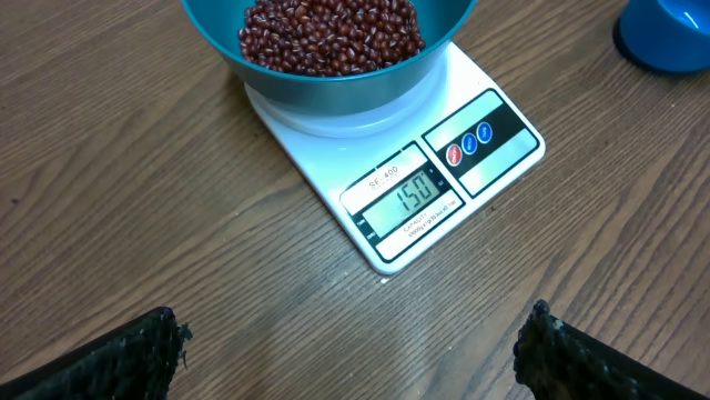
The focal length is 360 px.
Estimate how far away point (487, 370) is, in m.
0.220
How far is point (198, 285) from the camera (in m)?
0.237
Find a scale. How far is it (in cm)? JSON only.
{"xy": [405, 165], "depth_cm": 24.3}
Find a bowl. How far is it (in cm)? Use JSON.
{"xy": [312, 95], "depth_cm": 18.5}
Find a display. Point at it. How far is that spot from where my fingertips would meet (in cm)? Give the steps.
Where the fingertips would meet: at (352, 328), depth ~ 9.5 cm
Display: at (411, 196), depth ~ 23.9 cm
Forward = object depth - fingertip depth = 23.9 - 9.5 = 14.4 cm
Right of the fingertips ~ 3.7 cm
Down from the fingertips ~ -3.7 cm
Straight-line distance = sqrt(forward**2 + right**2 + down**2) = sqrt(14.4**2 + 3.7**2 + (-3.7)**2) = 15.3 cm
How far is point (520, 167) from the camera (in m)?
0.249
